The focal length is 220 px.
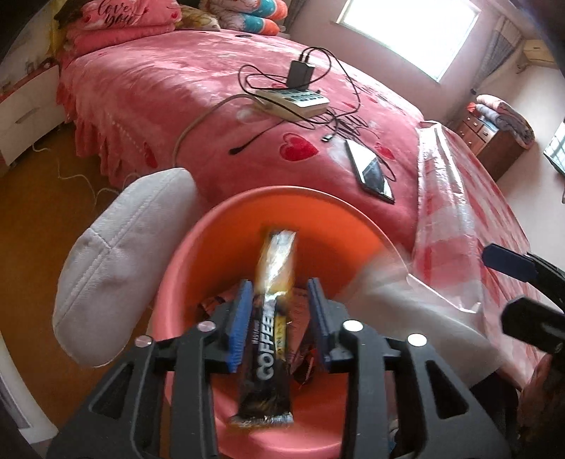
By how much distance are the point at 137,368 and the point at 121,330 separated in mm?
172

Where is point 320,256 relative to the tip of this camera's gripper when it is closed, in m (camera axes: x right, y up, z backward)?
(0.046, 0.005, -0.109)

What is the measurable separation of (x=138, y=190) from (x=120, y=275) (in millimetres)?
84

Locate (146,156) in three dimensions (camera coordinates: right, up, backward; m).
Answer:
(-0.259, 0.144, -0.348)

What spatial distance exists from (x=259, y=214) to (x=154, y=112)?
0.321m

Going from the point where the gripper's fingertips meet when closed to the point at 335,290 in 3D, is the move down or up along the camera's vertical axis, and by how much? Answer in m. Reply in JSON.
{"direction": "down", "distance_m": 0.040}

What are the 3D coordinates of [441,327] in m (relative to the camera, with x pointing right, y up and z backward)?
(0.112, -0.067, -0.107)

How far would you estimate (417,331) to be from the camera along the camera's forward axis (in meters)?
0.111

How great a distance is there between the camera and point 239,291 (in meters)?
0.105

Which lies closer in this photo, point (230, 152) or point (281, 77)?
point (230, 152)

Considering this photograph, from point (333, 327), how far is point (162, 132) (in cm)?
38.1

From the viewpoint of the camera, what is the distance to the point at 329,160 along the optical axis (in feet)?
0.904

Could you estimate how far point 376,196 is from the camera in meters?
0.269

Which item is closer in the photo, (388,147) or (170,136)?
(170,136)

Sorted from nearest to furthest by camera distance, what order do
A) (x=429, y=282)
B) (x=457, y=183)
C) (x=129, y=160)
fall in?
(x=429, y=282)
(x=457, y=183)
(x=129, y=160)

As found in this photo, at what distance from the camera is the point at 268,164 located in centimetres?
26.9

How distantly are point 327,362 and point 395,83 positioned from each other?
2872 millimetres

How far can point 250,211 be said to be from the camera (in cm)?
17.5

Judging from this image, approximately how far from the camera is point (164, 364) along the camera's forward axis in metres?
0.060

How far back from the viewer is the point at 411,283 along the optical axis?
0.155 meters

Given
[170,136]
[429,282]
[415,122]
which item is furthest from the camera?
[415,122]

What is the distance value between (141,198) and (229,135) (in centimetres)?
16.3

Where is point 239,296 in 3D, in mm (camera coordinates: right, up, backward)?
(-19, -32, -101)

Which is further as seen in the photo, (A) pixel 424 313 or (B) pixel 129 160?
(B) pixel 129 160

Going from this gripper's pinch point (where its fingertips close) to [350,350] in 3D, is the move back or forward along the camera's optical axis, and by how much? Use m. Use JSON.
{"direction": "back", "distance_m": 0.062}

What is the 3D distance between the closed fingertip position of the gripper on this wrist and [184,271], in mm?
59

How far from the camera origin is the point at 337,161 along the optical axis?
0.929 feet
